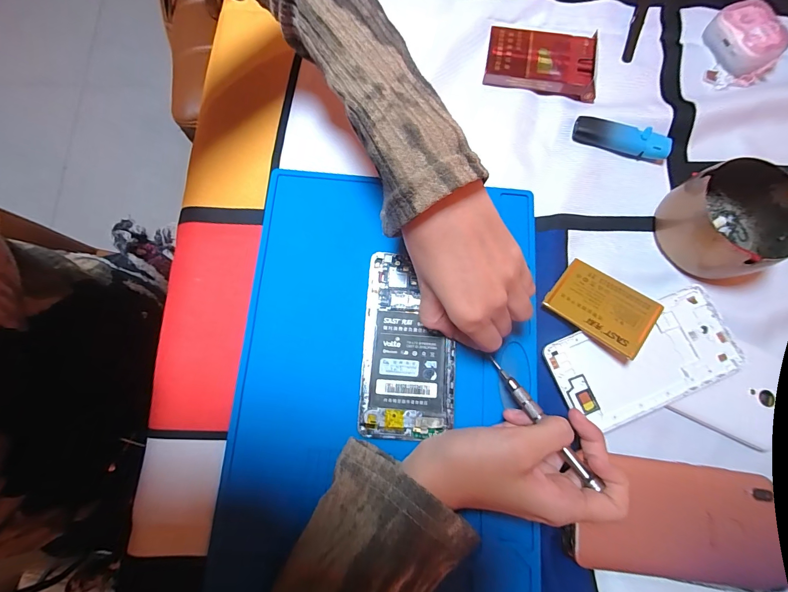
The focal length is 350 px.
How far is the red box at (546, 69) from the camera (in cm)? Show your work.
Edges: (486, 59), (595, 69)
True size: about 10.3 cm
Size in the image = sqrt((595 - 486)^2 + (69 - 59)^2) = 109 px
Distance = focal length * true size / size in the image = 350 * 10.3 / 109 = 33.1 cm
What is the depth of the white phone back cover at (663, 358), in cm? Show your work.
Edges: (563, 398), (723, 324)
True size: about 13.7 cm
Size in the image = sqrt((723 - 563)^2 + (398 - 324)^2) = 176 px
Distance = focal length * true size / size in the image = 350 * 13.7 / 176 = 27.2 cm
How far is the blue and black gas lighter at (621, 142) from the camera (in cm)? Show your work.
Edges: (573, 128), (671, 149)
True size: about 9.2 cm
Size in the image = sqrt((671 - 573)^2 + (149 - 128)^2) = 100 px
Distance = focal length * true size / size in the image = 350 * 9.2 / 100 = 32.2 cm
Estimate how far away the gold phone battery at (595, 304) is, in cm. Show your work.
Edges: (560, 276), (647, 337)
True size: about 8.3 cm
Size in the image = sqrt((647 - 560)^2 + (337 - 276)^2) = 106 px
Distance = focal length * true size / size in the image = 350 * 8.3 / 106 = 27.4 cm
